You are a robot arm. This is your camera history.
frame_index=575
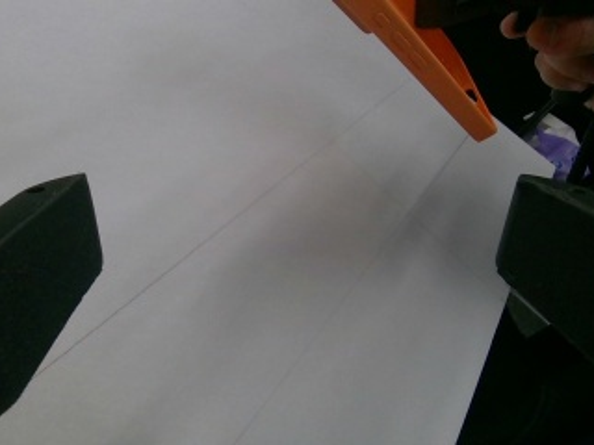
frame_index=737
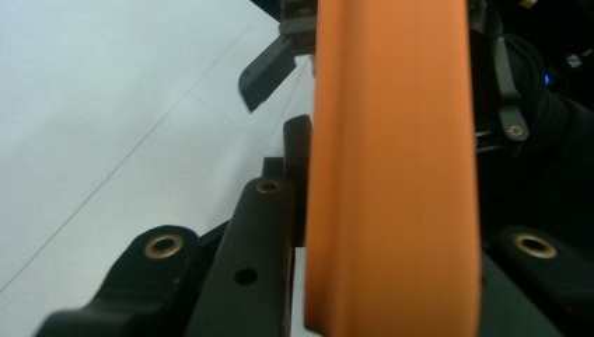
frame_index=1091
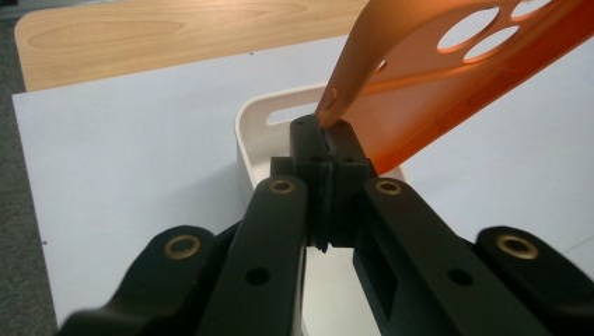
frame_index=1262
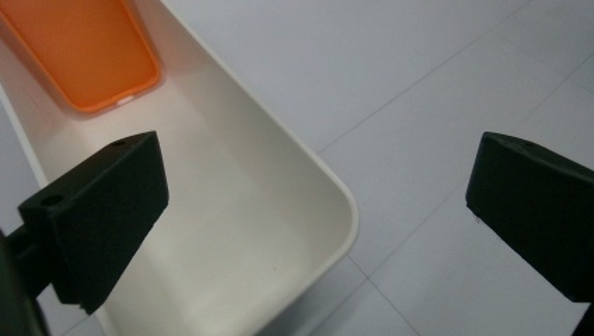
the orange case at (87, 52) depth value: 227 millimetres
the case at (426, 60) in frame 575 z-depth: 176 millimetres
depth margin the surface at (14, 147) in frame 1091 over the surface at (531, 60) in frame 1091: 724 millimetres
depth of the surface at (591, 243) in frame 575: 70 millimetres
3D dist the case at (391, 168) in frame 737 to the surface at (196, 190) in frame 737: 213 millimetres
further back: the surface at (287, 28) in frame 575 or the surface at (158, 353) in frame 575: the surface at (287, 28) in frame 575
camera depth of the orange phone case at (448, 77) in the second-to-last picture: 128 millimetres
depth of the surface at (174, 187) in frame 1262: 220 millimetres
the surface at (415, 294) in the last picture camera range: 199 millimetres
